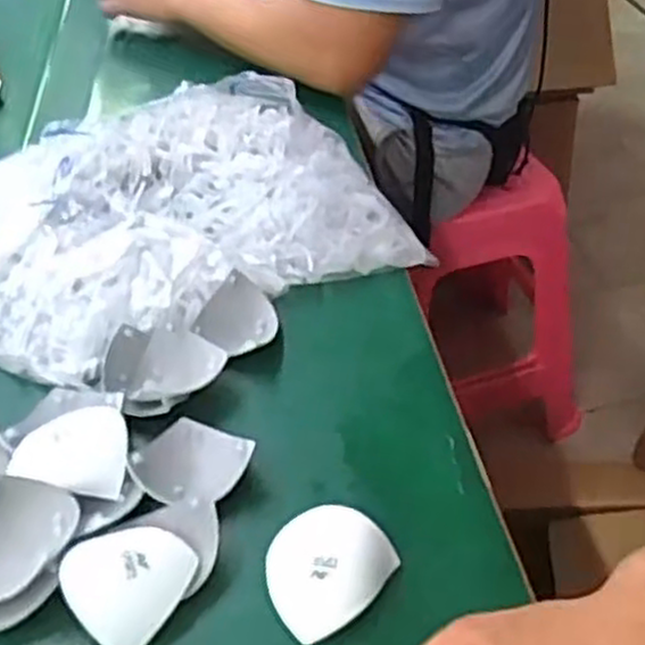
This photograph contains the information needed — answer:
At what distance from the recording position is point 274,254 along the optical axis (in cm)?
59.7

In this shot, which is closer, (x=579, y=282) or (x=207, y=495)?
(x=207, y=495)

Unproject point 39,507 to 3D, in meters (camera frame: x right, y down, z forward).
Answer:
(-0.140, 0.091, 0.458)

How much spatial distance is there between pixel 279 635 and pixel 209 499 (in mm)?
76

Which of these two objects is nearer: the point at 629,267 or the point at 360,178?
the point at 360,178

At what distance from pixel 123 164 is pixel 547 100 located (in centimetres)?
92.7

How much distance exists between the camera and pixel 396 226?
0.64 meters

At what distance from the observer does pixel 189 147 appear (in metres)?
0.73

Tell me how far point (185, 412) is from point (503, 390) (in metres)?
0.85

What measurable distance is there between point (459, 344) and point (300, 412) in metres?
1.10

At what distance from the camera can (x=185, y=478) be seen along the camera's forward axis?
48.2cm

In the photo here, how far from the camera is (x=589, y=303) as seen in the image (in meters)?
1.55

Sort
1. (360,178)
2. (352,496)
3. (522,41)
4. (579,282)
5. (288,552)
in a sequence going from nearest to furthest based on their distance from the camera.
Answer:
(288,552) < (352,496) < (360,178) < (522,41) < (579,282)

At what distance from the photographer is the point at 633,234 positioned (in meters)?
1.71

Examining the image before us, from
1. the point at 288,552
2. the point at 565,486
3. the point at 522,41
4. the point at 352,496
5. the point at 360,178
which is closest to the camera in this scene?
the point at 288,552

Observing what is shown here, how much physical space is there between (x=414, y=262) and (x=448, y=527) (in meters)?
0.22

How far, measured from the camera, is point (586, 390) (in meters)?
1.38

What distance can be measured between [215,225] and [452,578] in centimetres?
33.3

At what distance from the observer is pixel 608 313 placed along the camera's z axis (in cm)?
152.5

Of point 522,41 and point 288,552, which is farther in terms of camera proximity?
point 522,41

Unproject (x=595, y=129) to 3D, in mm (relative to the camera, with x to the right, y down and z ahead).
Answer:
(693, -489, 1970)

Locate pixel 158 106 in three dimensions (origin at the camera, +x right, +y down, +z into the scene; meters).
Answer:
(-0.148, -0.199, 0.756)

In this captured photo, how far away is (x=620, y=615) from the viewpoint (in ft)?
1.09
